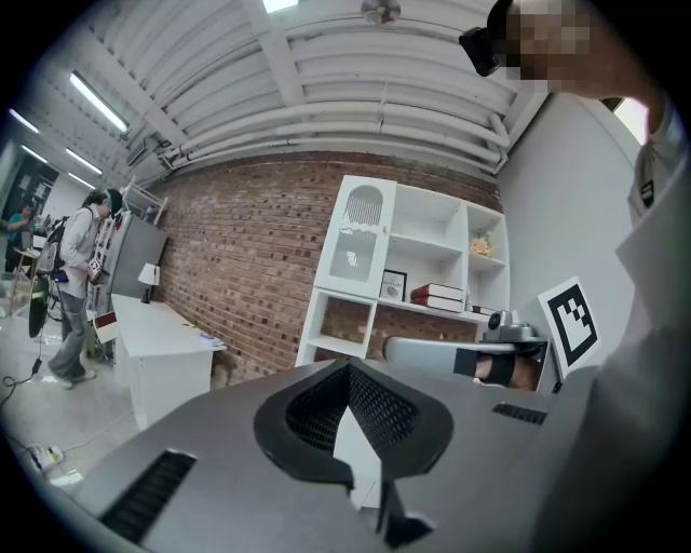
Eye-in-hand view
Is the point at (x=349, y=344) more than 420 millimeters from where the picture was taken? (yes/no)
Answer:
yes
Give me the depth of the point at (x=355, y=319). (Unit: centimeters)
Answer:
Close to 99.3 centimeters.
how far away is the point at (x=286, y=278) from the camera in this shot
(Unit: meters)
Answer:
About 1.097 meters.
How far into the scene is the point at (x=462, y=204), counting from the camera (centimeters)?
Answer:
Estimated at 77.3 centimeters.
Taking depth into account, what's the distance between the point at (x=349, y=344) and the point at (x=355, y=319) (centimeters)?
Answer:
Just about 19.0 centimeters.
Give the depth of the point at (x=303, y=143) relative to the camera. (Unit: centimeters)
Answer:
The point at (x=303, y=143) sits about 129.4 centimeters away.
